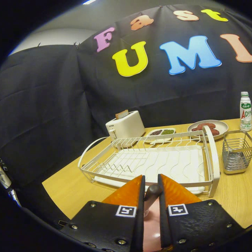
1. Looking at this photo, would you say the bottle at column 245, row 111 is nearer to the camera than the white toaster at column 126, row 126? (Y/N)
Y
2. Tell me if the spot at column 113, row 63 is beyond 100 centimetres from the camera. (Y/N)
N
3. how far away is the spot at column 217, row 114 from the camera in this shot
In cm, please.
roughly 52.6 centimetres
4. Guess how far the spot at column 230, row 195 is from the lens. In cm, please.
roughly 11.2 centimetres
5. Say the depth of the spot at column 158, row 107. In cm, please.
roughly 73.9 centimetres
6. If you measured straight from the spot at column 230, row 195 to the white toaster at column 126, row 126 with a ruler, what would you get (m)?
roughly 0.527 metres
